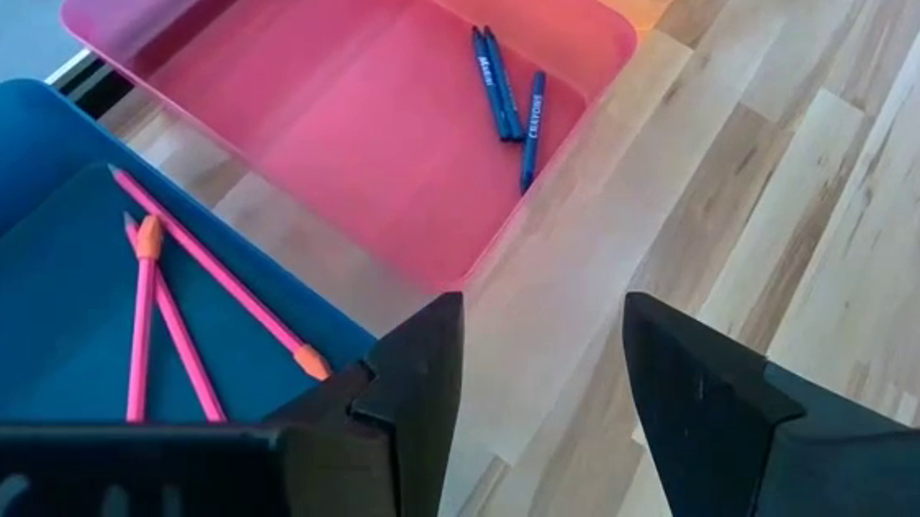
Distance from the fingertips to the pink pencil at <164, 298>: 10 inches.
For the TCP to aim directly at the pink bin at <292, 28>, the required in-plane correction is 6 inches left and 2 inches up.
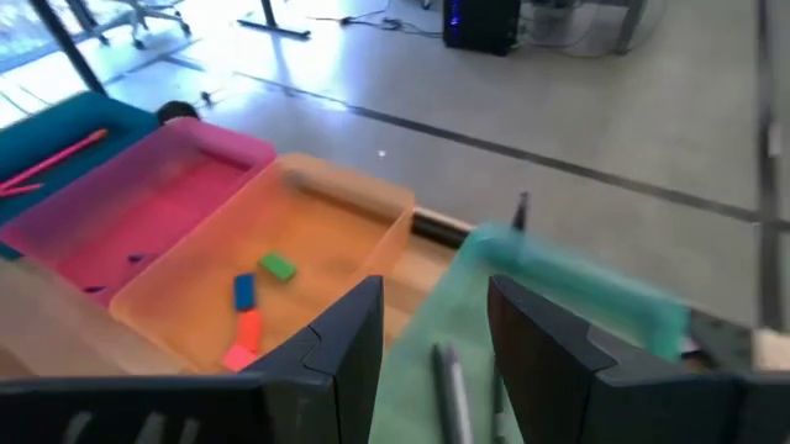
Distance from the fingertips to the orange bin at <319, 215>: 17 inches.
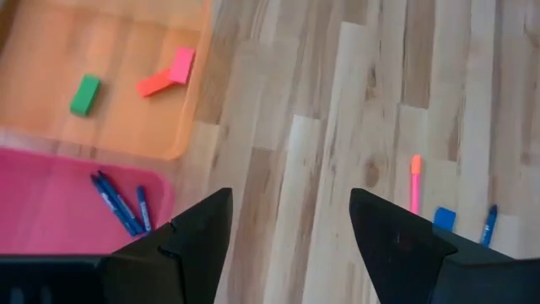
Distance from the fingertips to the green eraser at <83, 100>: 13 inches.
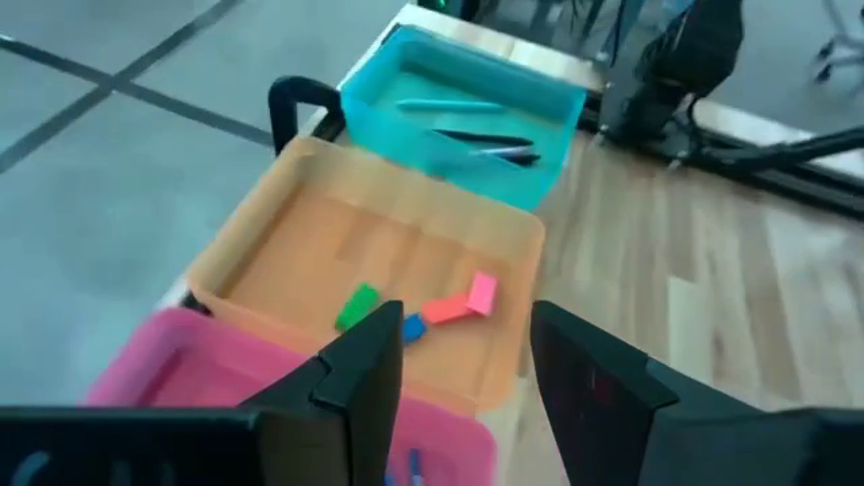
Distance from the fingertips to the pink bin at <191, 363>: 13 inches.
